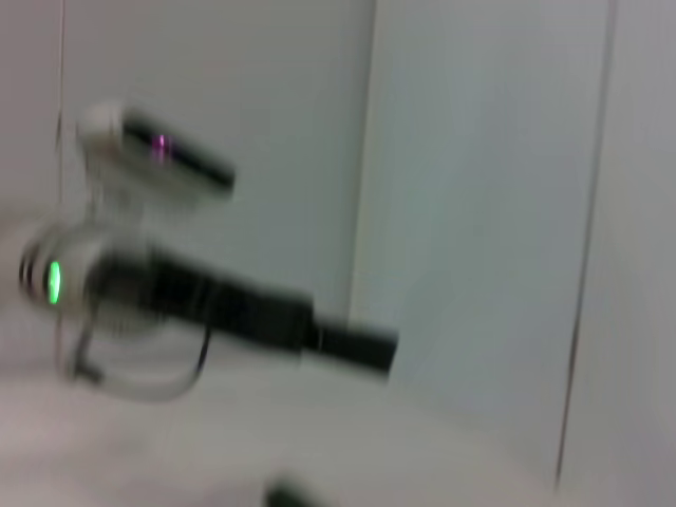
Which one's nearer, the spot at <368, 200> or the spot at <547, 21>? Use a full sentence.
Of the spot at <368, 200> and the spot at <547, 21>, the lower depth value goes to the spot at <547, 21>.
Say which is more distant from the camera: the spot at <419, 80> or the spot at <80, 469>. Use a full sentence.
From the camera's viewpoint, the farther of the spot at <419, 80> and the spot at <80, 469> is the spot at <419, 80>.
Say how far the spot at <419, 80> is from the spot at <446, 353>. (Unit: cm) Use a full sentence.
Measured in 3D, the distance from the spot at <419, 80> to the spot at <446, 353> is 30.4cm.
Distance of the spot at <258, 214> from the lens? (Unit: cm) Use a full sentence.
From the viewpoint of this photo, the spot at <258, 214> is 76.6cm away.
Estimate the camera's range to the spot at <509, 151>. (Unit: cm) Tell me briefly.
Measured from the camera, the spot at <509, 151> is 62.4cm away.
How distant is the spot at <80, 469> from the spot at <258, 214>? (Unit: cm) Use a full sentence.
From the spot at <258, 214> to the spot at <80, 469> it is 33.8cm.
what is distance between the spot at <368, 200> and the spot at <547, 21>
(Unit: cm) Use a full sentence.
The vector from the spot at <368, 200> to the spot at <547, 21> has a length of 29.3cm.
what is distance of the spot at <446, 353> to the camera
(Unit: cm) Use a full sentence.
In camera coordinates, the spot at <446, 353> has a depth of 68.6cm.
